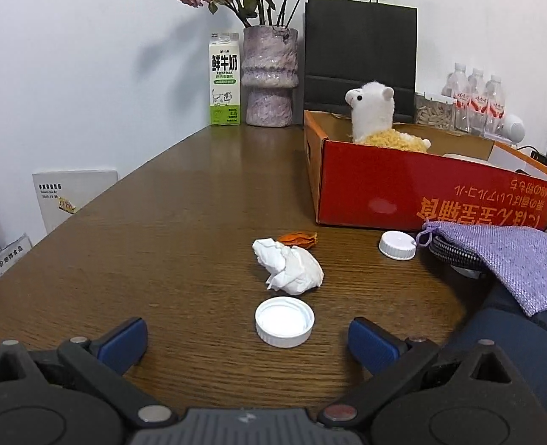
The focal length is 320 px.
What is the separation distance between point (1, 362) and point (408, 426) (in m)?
0.11

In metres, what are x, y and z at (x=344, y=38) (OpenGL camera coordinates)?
(0.164, 0.411, -0.614)

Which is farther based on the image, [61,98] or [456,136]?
[61,98]

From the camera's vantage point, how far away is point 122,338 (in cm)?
10.7

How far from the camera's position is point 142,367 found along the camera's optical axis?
0.430ft

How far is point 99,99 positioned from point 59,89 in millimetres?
186

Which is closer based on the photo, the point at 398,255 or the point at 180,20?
the point at 398,255

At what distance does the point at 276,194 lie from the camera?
0.33 meters

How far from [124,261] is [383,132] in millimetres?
340

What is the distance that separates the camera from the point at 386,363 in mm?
102

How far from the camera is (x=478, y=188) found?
23.5 cm

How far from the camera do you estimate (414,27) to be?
566 mm

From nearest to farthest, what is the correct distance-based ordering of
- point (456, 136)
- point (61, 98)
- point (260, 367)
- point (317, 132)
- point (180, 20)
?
point (260, 367)
point (317, 132)
point (456, 136)
point (180, 20)
point (61, 98)

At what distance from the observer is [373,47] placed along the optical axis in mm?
610

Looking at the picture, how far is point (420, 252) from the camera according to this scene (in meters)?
0.24

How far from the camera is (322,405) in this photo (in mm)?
119

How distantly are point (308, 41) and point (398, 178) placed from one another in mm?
535

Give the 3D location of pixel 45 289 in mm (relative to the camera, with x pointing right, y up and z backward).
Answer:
(-157, -45, -174)

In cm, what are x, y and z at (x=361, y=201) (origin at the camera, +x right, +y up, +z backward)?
(7.1, 1.7, -25.1)

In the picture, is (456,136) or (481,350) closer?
(481,350)

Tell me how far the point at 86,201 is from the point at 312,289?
105.5cm

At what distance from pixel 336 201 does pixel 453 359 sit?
0.18m

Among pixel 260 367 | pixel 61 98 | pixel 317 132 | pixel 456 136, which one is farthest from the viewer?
pixel 61 98
